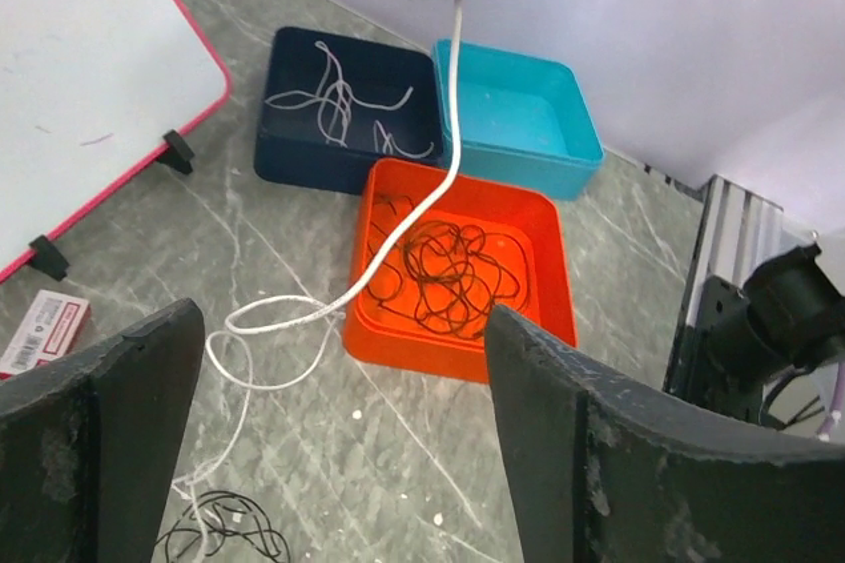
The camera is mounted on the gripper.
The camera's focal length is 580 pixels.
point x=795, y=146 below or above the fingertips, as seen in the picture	above
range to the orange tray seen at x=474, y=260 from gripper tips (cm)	42.5
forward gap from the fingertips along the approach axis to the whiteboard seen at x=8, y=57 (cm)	30.6
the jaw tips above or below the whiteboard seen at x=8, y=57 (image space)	below
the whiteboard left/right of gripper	left
